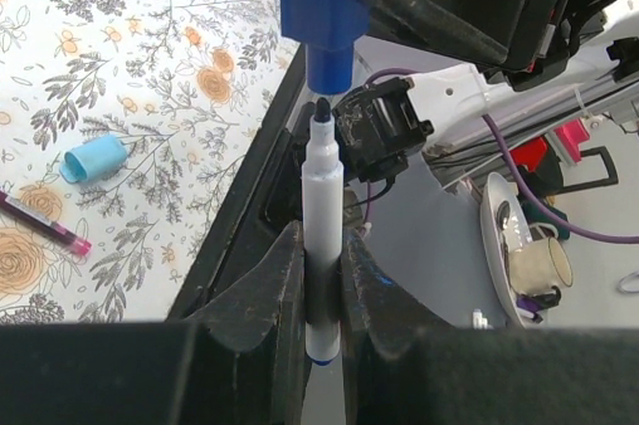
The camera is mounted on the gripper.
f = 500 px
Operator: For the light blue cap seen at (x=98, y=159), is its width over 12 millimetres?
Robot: yes
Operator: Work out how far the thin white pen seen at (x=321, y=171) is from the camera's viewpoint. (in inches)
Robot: 4 inches
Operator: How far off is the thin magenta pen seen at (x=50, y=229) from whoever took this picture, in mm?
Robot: 313 millimetres
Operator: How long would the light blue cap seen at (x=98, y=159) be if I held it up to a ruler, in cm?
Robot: 4 centimetres
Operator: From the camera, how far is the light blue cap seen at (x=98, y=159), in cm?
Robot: 34 centimetres
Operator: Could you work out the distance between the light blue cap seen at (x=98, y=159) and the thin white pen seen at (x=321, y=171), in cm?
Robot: 28 centimetres
